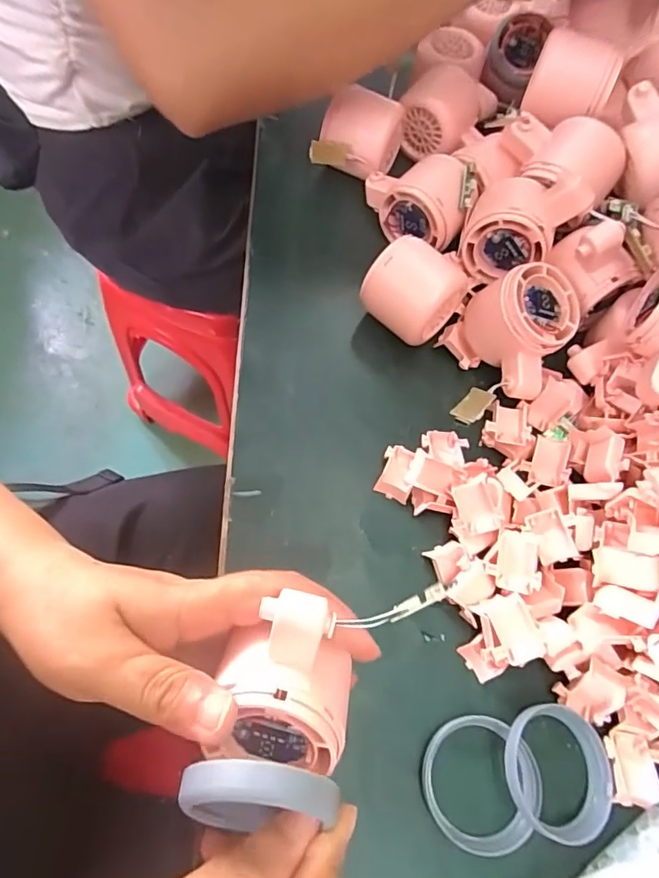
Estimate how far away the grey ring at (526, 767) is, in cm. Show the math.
Edges: (481, 715), (481, 857)
True size ≈ 7.2 cm
Size in pixels = 857 - 715 = 142 px
Focal length ≈ 520 px
Distance = focal length × true size / size in pixels = 520 × 7.2 / 142 = 26.4 cm
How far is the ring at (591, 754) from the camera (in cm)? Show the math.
Edges: (558, 704), (558, 843)
True size ≈ 7.0 cm
Size in pixels = 843 - 704 = 139 px
Distance = focal length × true size / size in pixels = 520 × 7.0 / 139 = 26.2 cm
